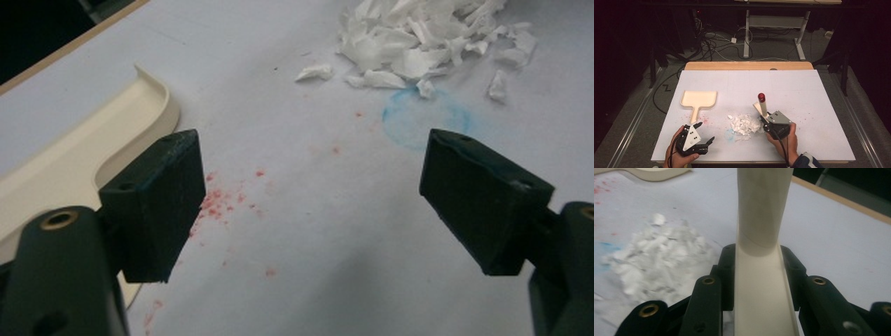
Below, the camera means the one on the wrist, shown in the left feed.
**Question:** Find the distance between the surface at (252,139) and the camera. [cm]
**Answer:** 19.5 cm from the camera.

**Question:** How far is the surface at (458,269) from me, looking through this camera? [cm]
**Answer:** It's roughly 12.3 cm from the lens.

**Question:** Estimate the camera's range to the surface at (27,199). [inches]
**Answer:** Around 8.5 in.

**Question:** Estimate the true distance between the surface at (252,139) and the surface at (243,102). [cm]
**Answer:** About 3.9 cm.

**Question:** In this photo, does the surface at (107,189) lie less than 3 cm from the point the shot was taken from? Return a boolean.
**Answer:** False

